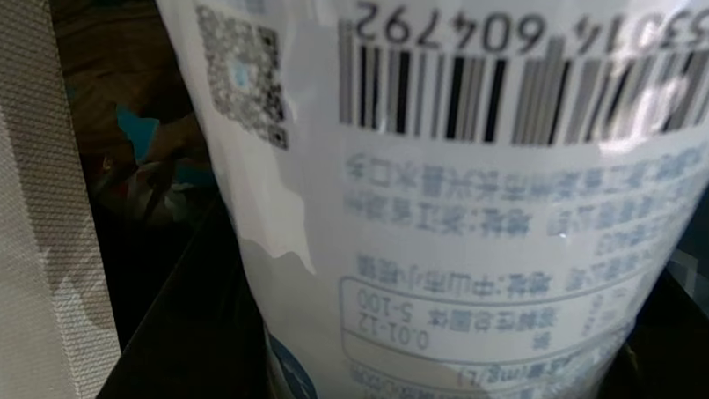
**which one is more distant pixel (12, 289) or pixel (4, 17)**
Pixel (12, 289).

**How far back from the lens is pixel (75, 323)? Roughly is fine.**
About 15 cm.

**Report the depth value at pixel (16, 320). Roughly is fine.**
About 16 cm.

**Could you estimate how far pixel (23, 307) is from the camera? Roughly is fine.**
About 15 cm.

